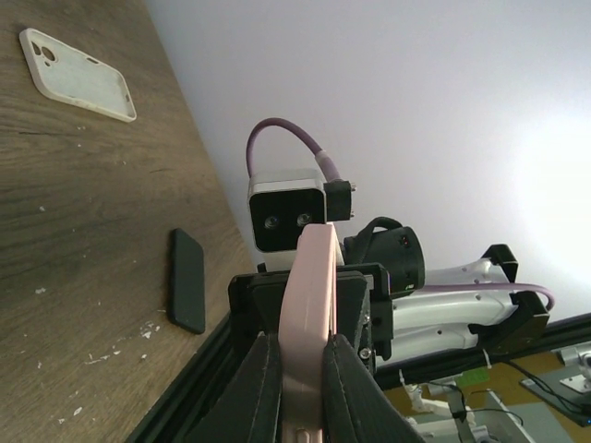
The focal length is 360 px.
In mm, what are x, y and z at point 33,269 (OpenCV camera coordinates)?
(-225, 38, 303)

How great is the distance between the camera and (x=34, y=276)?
11.88 inches

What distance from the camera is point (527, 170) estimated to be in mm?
711

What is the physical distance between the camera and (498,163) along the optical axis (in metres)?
0.718

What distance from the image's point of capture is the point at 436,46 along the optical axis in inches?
27.30

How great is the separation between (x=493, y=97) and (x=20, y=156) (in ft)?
2.471

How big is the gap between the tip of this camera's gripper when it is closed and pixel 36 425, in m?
0.281

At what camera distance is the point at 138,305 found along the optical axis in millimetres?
406

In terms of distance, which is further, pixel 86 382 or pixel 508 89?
pixel 508 89

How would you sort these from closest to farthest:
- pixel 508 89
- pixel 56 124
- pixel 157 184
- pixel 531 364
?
pixel 56 124 → pixel 157 184 → pixel 508 89 → pixel 531 364

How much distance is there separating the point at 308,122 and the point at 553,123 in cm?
47.3

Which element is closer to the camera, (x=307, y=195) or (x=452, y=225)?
(x=307, y=195)

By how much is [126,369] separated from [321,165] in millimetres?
296

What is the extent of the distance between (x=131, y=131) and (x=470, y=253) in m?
0.676

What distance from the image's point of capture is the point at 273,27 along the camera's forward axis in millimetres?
734

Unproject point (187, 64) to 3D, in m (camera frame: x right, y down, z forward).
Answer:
(-0.239, -0.345, 0.771)

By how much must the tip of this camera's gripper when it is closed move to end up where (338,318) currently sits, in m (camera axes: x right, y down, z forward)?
(0.019, 0.012, 0.086)

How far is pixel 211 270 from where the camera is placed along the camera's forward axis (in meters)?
0.595

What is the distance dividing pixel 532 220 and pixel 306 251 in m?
0.779

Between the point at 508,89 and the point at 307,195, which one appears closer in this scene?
the point at 307,195

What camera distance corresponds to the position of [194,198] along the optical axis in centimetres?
62.1

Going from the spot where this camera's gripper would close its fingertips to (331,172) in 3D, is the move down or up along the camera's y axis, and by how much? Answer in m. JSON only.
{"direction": "up", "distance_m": 0.065}

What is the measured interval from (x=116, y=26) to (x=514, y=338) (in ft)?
2.366

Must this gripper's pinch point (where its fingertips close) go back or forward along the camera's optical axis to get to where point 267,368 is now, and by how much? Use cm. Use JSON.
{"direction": "back", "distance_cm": 2.3}

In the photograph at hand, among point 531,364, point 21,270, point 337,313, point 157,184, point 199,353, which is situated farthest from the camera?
point 531,364

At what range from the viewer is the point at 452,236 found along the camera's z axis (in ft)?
2.502

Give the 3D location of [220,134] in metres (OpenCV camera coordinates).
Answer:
(-0.172, -0.197, 0.787)
